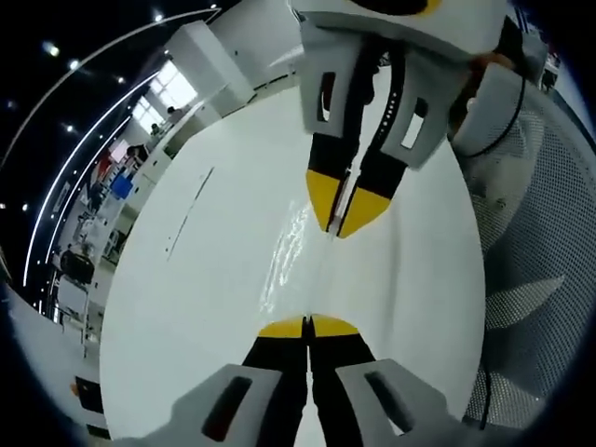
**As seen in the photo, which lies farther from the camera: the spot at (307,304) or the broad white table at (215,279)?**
The broad white table at (215,279)

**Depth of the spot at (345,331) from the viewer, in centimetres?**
About 8.5 centimeters

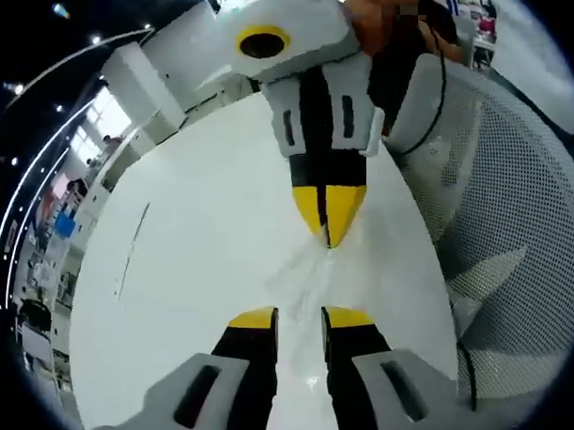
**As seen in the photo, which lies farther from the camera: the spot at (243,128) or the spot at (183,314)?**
The spot at (243,128)

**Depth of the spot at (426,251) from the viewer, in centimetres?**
About 17.7 centimeters

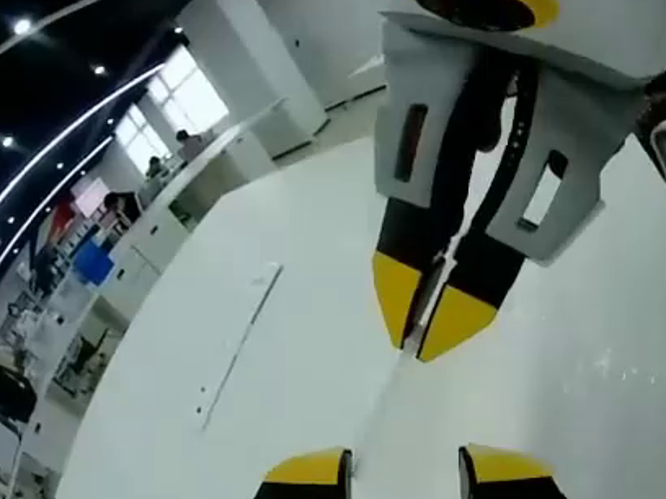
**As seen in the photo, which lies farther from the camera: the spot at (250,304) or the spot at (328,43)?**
The spot at (328,43)

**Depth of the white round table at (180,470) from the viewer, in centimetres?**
About 36.3 centimeters

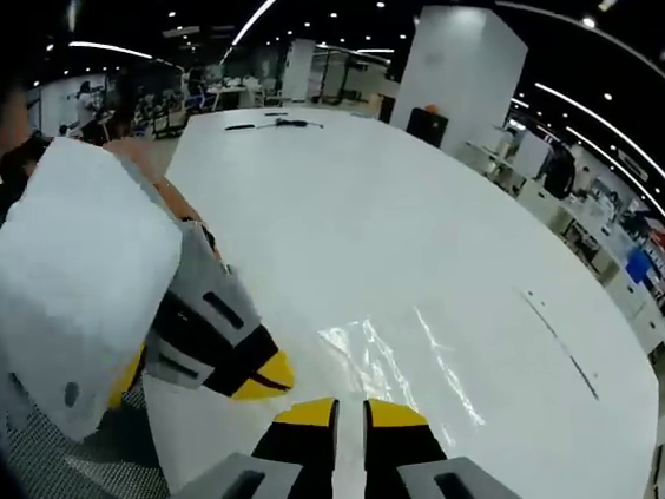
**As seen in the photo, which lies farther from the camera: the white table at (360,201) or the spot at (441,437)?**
The white table at (360,201)

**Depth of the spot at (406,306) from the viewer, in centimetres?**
About 30.6 centimeters

